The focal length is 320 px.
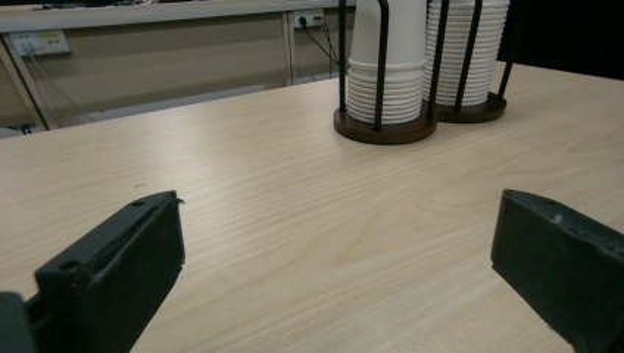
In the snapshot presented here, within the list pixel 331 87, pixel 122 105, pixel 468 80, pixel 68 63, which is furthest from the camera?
pixel 122 105

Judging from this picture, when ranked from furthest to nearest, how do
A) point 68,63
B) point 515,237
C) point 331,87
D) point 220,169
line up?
point 68,63
point 331,87
point 220,169
point 515,237

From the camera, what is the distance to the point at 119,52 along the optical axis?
53.17 inches

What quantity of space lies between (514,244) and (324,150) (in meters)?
0.22

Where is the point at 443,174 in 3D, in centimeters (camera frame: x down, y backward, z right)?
(-0.2, -25.1, 10.4)

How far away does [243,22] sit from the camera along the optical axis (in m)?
1.50

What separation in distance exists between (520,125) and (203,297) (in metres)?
0.34

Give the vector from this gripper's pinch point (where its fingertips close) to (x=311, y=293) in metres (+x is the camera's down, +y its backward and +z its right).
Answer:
(0.051, -0.045, -0.010)

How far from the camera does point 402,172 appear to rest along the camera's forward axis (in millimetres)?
255

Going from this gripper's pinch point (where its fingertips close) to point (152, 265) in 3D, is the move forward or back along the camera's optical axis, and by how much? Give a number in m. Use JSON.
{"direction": "back", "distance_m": 0.042}

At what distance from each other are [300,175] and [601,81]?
473mm

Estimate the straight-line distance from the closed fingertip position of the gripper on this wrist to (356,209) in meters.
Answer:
0.10

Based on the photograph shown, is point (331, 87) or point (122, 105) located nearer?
point (331, 87)

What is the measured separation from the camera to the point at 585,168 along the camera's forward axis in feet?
0.82

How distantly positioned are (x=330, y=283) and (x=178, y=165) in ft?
0.60

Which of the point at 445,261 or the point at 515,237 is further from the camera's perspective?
the point at 445,261

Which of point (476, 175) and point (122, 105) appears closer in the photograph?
point (476, 175)

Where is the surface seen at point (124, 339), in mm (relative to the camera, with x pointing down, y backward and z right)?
(32, -62, -37)

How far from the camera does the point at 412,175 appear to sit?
250 mm

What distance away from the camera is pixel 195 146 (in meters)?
0.31

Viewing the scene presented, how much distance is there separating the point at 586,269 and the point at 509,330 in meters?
0.10

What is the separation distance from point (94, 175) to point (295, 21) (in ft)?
5.09

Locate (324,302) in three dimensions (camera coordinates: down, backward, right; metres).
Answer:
(0.061, -0.154, 0.006)

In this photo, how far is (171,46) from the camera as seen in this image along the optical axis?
1423 millimetres

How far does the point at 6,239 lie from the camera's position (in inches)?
7.96

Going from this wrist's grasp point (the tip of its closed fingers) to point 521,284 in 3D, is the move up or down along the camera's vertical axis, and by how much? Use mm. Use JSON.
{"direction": "down", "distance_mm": 19}

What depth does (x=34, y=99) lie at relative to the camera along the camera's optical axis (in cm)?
129.1
